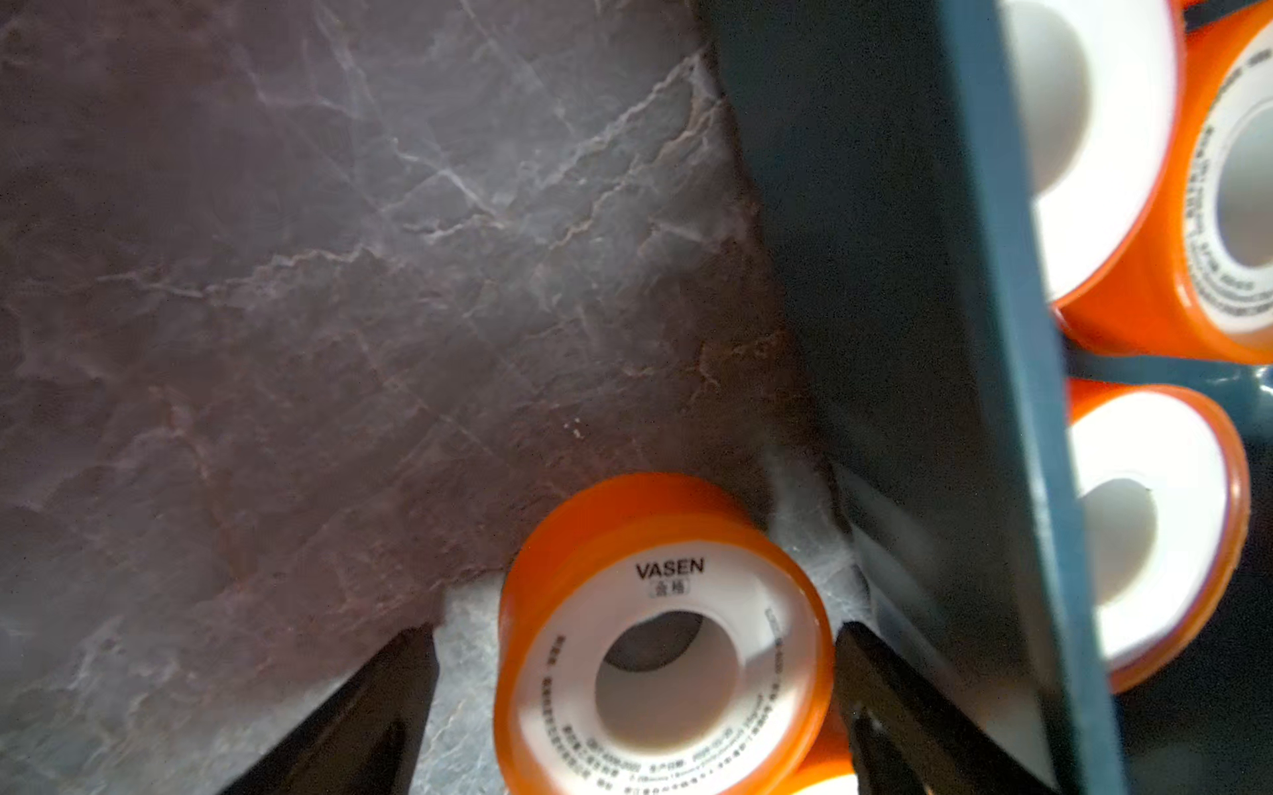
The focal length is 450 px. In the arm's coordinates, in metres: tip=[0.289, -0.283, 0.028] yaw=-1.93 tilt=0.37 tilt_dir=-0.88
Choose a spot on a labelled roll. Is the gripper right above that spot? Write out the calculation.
Labelled roll: at (665, 631)
Going straight down, the gripper lands at: (619, 599)
Gap right in the image: about 0.012 m
Gap up in the image: about -0.008 m
Image right, in the arm's axes = (cos(yaw), sin(yaw)) = (cos(-1.93), sin(-1.93)) = (-0.352, -0.936)
Image up, in the arm's axes = (-sin(yaw), cos(yaw)) = (0.936, -0.352)
Move = gap right * image right + gap up * image up = 0.012 * (-0.352, -0.936) + (-0.008) * (0.936, -0.352) = (-0.012, -0.008) m
Target = tip + move = (0.289, -0.283) + (-0.012, -0.008) = (0.277, -0.291) m
Distance to move = sqrt((-0.012)^2 + (-0.008)^2) = 0.014 m
Lined up (within 0.02 m)? 0.014 < 0.02, so yes
